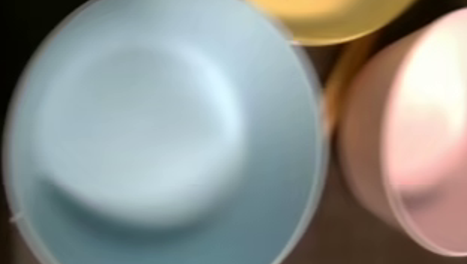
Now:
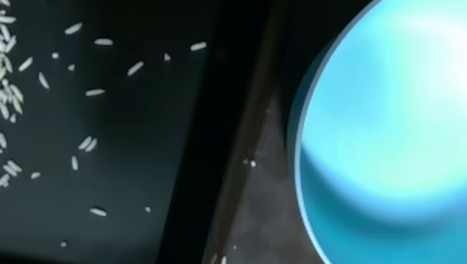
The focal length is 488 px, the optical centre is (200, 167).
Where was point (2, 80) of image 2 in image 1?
out of view
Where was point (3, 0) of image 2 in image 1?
out of view
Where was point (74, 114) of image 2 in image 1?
out of view
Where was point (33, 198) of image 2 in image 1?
out of view
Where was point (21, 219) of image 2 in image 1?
out of view
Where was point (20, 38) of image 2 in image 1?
out of view
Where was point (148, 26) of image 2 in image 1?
out of view
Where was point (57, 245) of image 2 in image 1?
out of view
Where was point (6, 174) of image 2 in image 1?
out of view
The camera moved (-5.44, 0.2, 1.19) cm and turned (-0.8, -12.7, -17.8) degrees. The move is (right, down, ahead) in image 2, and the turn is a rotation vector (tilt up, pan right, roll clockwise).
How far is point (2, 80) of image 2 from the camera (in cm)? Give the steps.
Same point in image 1: out of view, so can't triangulate
Estimated depth ≈ 17.8 cm
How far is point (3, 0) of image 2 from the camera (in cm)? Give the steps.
Same point in image 1: out of view, so can't triangulate
Estimated depth ≈ 17.2 cm
